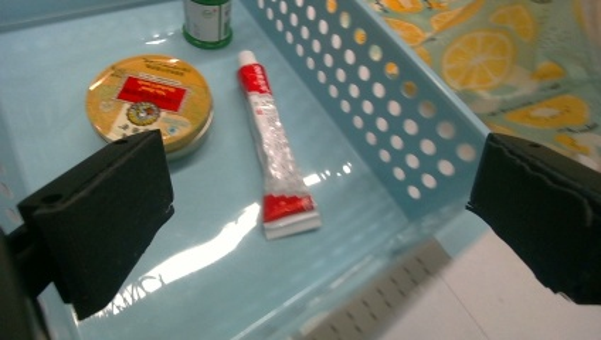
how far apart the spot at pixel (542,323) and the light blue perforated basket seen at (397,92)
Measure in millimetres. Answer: ~174 millimetres
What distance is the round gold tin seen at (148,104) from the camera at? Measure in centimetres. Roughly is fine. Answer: ~18 centimetres
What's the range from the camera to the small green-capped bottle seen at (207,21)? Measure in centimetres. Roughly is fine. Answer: ~22 centimetres
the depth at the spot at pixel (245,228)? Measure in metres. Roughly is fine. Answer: ~0.18 metres
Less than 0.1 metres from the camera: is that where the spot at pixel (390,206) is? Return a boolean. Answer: false
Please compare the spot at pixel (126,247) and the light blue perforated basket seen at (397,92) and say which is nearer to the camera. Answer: the spot at pixel (126,247)
